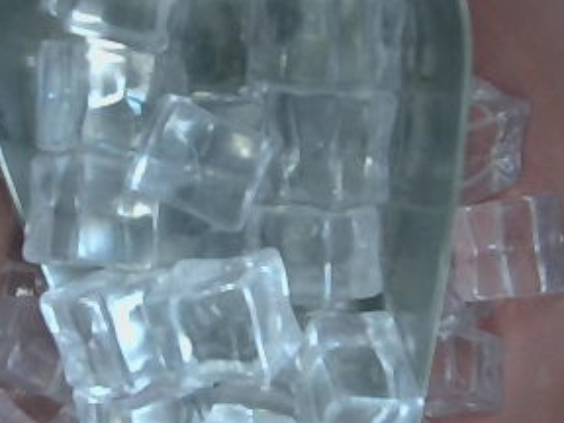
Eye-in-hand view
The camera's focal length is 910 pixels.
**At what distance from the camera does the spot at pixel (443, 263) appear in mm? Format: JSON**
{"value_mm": 188}

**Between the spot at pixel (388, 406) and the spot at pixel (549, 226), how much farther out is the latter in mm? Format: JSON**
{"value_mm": 39}

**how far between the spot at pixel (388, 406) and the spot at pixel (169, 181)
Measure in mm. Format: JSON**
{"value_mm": 63}

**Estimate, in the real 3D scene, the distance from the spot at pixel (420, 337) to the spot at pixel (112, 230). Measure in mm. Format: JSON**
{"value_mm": 68}

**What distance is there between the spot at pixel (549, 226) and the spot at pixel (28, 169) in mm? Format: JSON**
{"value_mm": 122}

